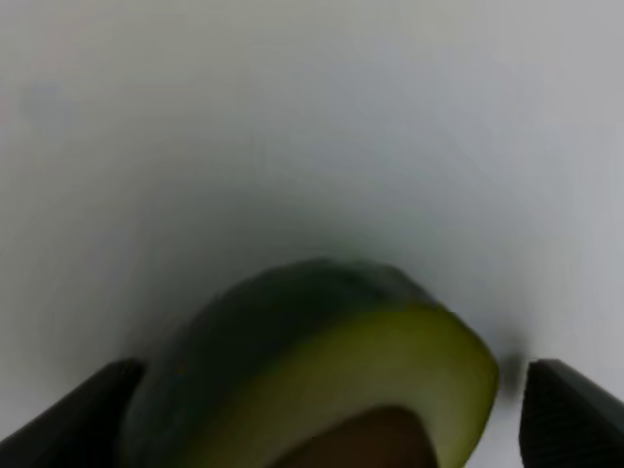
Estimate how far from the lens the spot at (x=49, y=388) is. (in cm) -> 14.0 cm.
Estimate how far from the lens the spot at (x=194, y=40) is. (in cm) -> 11.9 cm.
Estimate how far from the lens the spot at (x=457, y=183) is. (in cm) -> 13.1 cm.
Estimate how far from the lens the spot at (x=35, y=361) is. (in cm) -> 13.8 cm.
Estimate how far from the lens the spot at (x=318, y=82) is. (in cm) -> 12.3 cm.
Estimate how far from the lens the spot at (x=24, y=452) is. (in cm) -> 8.6 cm.
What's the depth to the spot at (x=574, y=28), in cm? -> 12.1 cm.
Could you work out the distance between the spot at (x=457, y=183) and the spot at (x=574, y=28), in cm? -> 3.8 cm.
